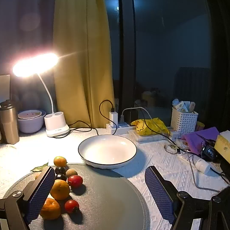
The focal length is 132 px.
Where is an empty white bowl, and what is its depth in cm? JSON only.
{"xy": [107, 149], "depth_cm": 43.1}
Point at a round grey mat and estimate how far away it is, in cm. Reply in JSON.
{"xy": [105, 215], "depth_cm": 21.2}
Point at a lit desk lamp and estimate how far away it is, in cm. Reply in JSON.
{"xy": [35, 65], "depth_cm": 36.4}
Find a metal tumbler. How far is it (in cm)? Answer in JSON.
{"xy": [7, 124], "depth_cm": 40.6}
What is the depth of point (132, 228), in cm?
18.2
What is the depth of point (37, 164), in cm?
35.3
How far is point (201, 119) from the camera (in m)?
0.74
